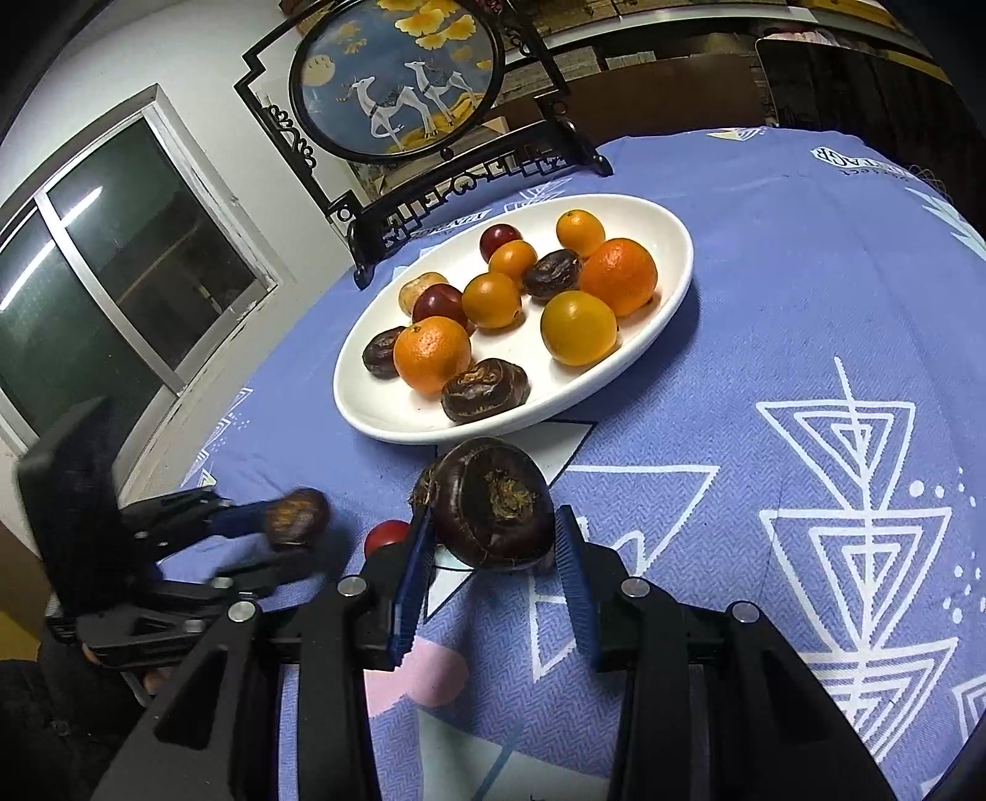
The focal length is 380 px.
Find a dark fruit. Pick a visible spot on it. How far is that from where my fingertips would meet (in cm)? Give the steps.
Where the fingertips would meet: at (499, 524), depth ≈ 12.9 cm
Dark fruit: at (491, 387), depth ≈ 17.4 cm
Ahead = object depth - fingertip depth = 17.4 - 12.9 = 4.5 cm
Right of the fingertips ≈ -0.3 cm
Down from the fingertips ≈ -5.1 cm
Distance = sqrt(ahead^2 + right^2 + down^2) = sqrt(4.5^2 + (-0.3)^2 + (-5.1)^2) = 6.8 cm
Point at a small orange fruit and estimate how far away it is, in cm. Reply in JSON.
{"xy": [617, 273], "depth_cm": 16.9}
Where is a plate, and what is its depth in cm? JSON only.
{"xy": [385, 410], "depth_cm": 23.5}
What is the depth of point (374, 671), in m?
0.131
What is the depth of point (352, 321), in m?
0.417
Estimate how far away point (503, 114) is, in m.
0.951
